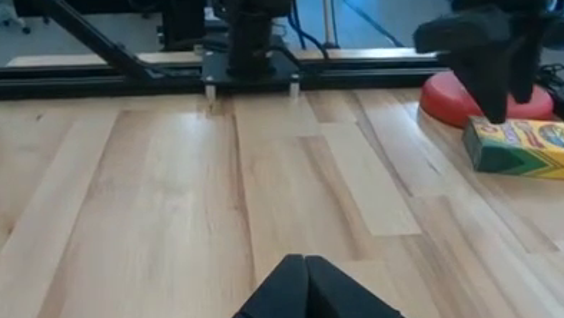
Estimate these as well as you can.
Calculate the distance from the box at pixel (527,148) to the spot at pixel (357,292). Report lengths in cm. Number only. 41.4
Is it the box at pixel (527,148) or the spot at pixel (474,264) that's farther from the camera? box at pixel (527,148)
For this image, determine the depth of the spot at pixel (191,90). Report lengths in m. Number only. 0.608
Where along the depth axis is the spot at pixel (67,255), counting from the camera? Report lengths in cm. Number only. 32.7
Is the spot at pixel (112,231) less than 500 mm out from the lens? yes
